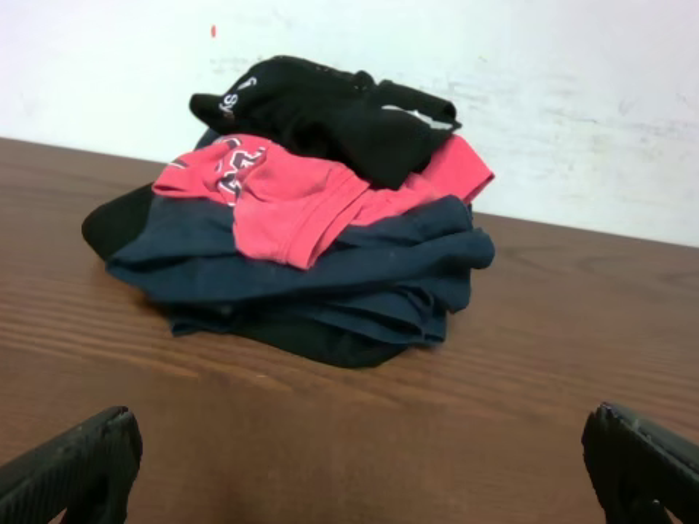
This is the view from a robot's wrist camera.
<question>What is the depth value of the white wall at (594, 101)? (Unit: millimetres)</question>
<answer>543 millimetres</answer>
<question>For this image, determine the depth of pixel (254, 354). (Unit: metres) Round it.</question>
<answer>0.35 metres</answer>
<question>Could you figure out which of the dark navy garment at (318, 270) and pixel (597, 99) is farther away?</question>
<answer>pixel (597, 99)</answer>
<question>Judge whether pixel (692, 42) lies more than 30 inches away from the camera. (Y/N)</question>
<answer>N</answer>
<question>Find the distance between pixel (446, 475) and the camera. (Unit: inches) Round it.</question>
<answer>11 inches</answer>
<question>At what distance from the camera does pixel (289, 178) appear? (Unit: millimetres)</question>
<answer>333 millimetres</answer>
